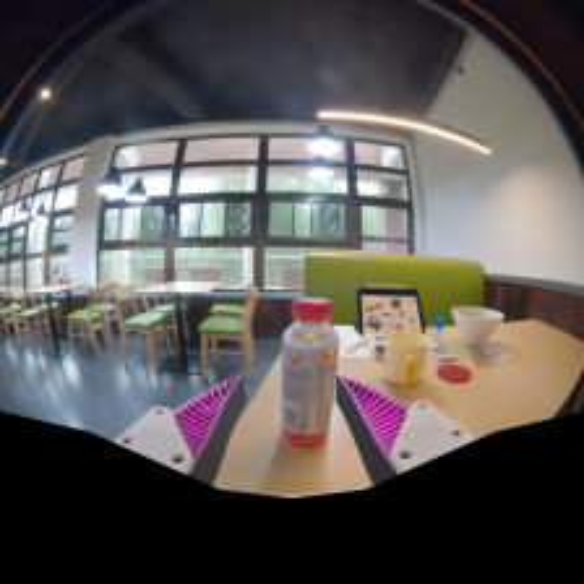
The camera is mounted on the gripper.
**Which would a lidar pulse from the camera bounce back from sooner: the bottle at column 308, row 374 or the yellow cup?
(A) the yellow cup (B) the bottle**
B

**With left and right reversed by mistake, which of the bottle at column 308, row 374 or the yellow cup would be picked as 'the one on the right'?
(A) the yellow cup (B) the bottle**
B

**Which side of the red cap at column 311, row 311 is the yellow cup not on, right or left?
(A) right (B) left**
B

